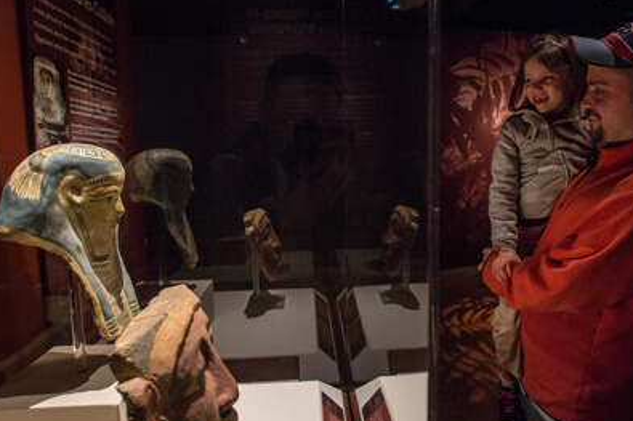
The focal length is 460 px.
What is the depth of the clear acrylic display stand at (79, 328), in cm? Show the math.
Edge pixels: (72, 272), (81, 372)
Real size ≈ 33.5 cm
Size in the image = √((81 − 72)² + (372 − 272)²) = 100 px
Distance from the camera = focal length × real size / size in the image = 460 × 33.5 / 100 = 154.1 cm
